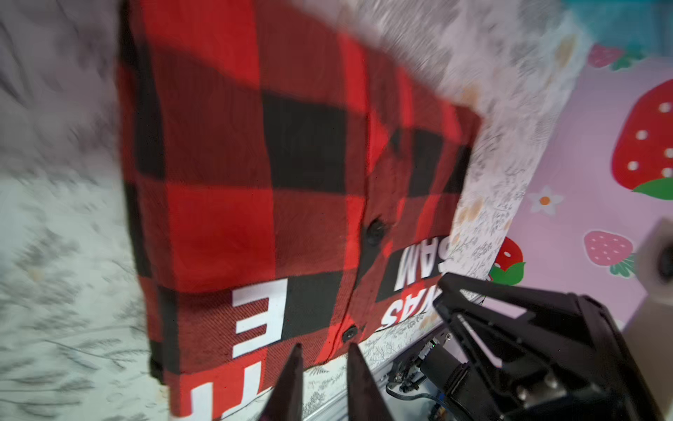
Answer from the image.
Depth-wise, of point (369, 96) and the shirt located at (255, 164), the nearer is the shirt located at (255, 164).
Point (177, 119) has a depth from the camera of 3.3 inches.
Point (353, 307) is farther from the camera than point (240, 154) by 3.3 inches.
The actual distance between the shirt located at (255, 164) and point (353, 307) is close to 5.1 inches.
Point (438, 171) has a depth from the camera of 7.5 inches.
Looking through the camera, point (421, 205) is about 7.6 inches away.
